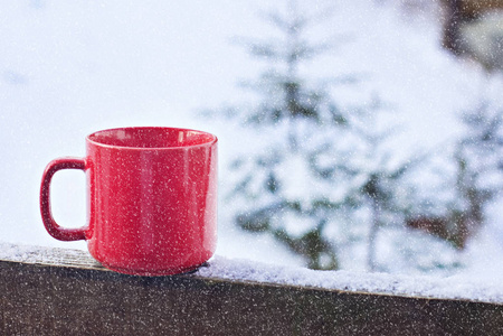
[request] is the ceramic cup closer than 79cm to the camera
A. No
B. Yes
[reply] B.
[request] is the mug handle closer than 60cm to the camera
A. No
B. Yes
[reply] B.
[request] is pixel (64,280) closer than 22cm to the camera
A. Yes
B. No
[reply] B.
